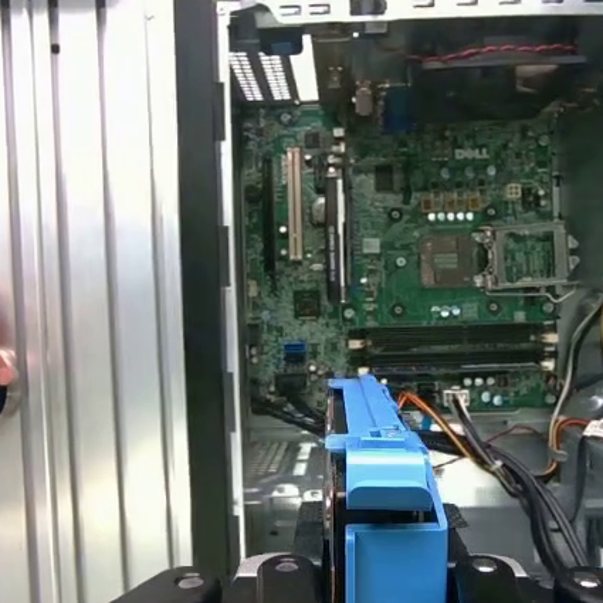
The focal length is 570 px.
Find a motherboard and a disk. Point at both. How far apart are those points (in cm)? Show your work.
Motherboard: pixel (427, 249), depth ≈ 44.2 cm
Disk: pixel (385, 484), depth ≈ 11.7 cm
Offset across the image ≈ 10.4 cm
Depth offset = 44.2 − 11.7 = 32.5 cm
Total distance = √(offset across the image² + depth offset²) = √(10.4² + 32.5²) = 34.1 cm
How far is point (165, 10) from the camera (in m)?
0.463
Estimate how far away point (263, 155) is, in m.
0.436
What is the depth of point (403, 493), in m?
0.117
